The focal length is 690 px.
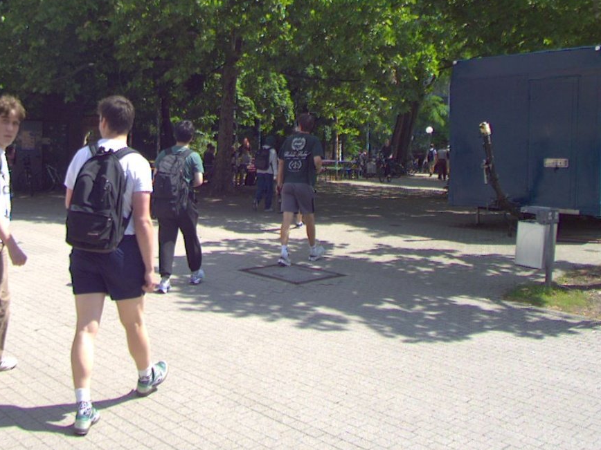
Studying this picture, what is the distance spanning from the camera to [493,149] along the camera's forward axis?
43.7 feet

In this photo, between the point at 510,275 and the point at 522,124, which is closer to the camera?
the point at 510,275

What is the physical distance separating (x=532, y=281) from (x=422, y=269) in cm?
117

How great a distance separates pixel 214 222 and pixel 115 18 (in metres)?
4.32

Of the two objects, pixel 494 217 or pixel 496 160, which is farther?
pixel 494 217

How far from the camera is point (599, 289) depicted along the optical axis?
8.55 m

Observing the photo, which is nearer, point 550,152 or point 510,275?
point 510,275

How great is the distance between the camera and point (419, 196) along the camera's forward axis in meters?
21.0

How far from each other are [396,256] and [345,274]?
5.13ft

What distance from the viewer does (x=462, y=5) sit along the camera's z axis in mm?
19352

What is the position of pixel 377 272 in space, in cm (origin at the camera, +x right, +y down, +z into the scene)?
(87, 54, 864)

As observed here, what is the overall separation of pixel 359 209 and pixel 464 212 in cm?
221

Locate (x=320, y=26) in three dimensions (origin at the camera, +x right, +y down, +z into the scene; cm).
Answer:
(37, -362, 1310)

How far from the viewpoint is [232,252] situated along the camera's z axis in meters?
9.40

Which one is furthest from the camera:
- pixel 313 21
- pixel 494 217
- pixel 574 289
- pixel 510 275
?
pixel 494 217

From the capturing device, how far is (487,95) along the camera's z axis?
13.3m

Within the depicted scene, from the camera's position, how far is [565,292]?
809 centimetres

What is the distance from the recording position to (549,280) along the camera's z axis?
8184 mm

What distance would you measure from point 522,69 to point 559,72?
57cm

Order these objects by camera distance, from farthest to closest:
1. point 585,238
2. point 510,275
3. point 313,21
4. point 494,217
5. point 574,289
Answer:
1. point 494,217
2. point 313,21
3. point 585,238
4. point 510,275
5. point 574,289

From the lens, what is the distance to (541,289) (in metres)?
8.03

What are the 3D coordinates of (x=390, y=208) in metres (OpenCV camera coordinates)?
(1.96, -0.39, 16.48)

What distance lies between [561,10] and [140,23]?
9588 mm
